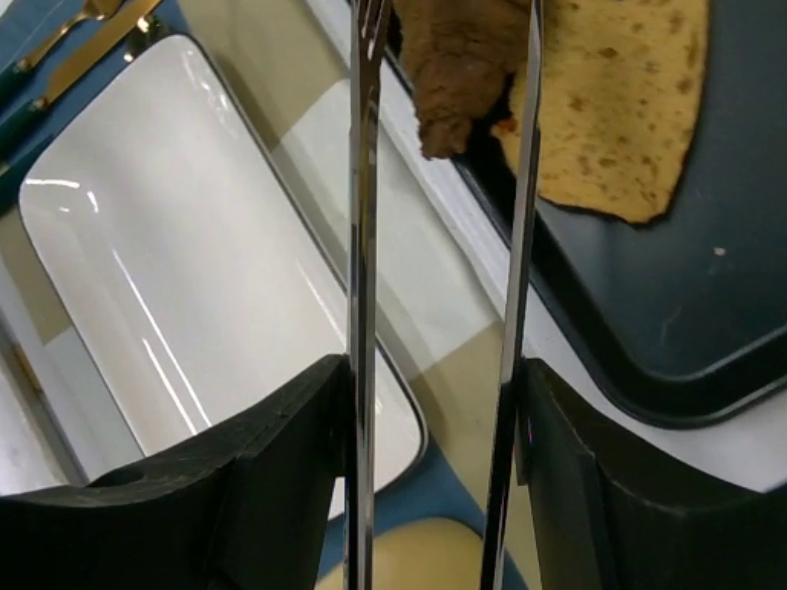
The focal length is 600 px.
The off-center distance of the plate located at [202, 296] from the gripper centerline is 12.7 cm left.
The horizontal offset in the image from the tool tip to the tan oval slice is 7.3 cm right.
The z-distance from the camera to the plate located at [202, 296] is 31.2 cm.
Along where the gripper points, the separation between its tips and the tan oval slice is 15.5 cm.
